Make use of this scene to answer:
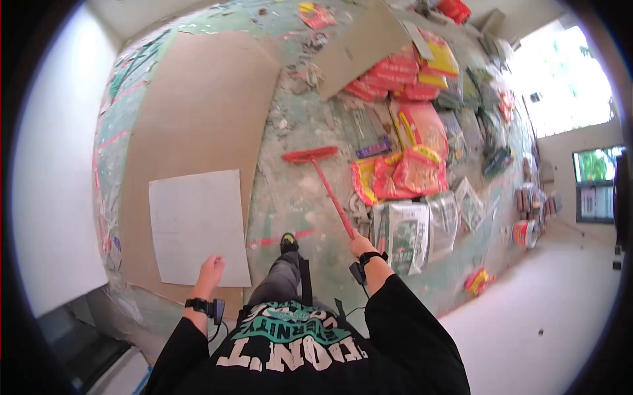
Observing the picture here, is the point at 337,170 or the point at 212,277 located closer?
the point at 212,277

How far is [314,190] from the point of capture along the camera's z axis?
137.2 centimetres

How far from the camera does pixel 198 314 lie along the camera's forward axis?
13.72 inches

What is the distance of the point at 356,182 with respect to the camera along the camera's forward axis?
132.0 cm

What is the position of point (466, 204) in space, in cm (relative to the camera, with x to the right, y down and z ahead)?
(126.0, 3.1, 142.5)

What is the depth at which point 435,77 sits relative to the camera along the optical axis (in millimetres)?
1048

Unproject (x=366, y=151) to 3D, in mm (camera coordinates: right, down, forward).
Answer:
(317, -342, 1369)

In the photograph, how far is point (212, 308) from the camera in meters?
0.39

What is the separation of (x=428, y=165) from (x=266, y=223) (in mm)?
1228

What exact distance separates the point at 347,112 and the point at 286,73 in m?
0.58

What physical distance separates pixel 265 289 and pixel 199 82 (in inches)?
64.21

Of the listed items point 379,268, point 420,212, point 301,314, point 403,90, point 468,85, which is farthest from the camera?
point 468,85

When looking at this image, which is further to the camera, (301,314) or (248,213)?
(248,213)

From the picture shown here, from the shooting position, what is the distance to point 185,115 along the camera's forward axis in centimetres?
122.3

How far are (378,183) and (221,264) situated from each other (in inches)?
44.72

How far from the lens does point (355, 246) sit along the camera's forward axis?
0.62 meters

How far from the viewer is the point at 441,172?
1.42 m

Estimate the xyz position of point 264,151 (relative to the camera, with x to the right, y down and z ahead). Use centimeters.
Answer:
(-38.7, -34.0, 132.7)

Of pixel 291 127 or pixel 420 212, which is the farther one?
pixel 291 127

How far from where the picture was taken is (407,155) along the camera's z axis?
1278 mm

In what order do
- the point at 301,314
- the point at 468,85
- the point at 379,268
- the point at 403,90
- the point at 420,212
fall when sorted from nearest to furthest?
1. the point at 301,314
2. the point at 379,268
3. the point at 420,212
4. the point at 403,90
5. the point at 468,85

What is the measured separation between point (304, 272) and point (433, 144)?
1.28 metres

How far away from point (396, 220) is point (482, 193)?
143.6cm
